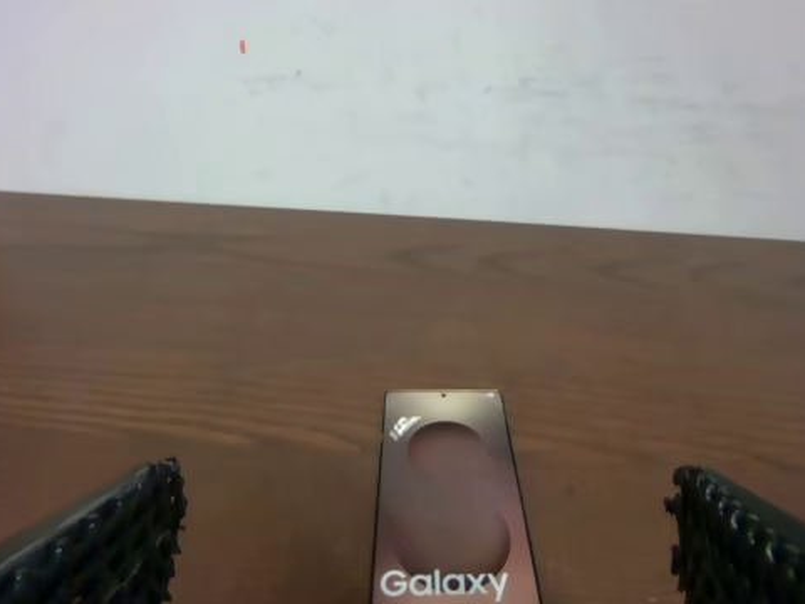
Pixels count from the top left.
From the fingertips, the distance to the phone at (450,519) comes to 0.20m.
